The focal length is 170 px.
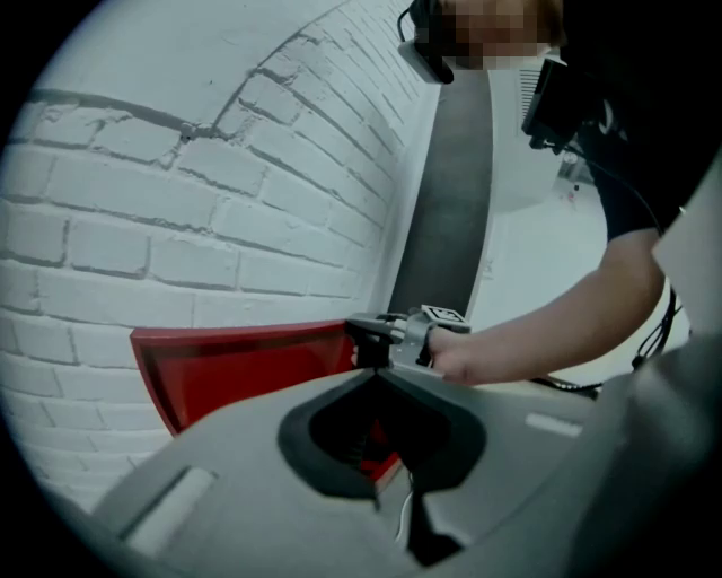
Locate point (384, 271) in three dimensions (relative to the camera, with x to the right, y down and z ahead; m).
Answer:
(0.050, -0.044, 0.454)

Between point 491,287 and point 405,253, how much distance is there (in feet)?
8.335

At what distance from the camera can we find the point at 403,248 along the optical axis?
0.460 m

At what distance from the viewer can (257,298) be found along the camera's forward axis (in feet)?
0.763

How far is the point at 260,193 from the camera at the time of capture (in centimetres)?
19.5

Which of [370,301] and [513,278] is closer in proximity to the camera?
[370,301]

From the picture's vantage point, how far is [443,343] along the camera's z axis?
185 millimetres

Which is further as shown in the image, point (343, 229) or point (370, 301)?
point (370, 301)

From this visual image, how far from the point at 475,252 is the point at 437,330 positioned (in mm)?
258

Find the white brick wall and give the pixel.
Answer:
(169, 203)

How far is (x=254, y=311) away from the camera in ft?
0.761

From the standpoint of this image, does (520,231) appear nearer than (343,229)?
No

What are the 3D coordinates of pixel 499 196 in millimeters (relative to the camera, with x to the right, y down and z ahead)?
(2306, -1574, 2290)

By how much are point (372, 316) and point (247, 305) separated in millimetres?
196

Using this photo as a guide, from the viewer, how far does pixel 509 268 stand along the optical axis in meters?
2.119

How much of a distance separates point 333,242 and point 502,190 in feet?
10.685

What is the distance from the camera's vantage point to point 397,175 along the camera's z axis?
0.404m

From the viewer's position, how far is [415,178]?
17.28 inches
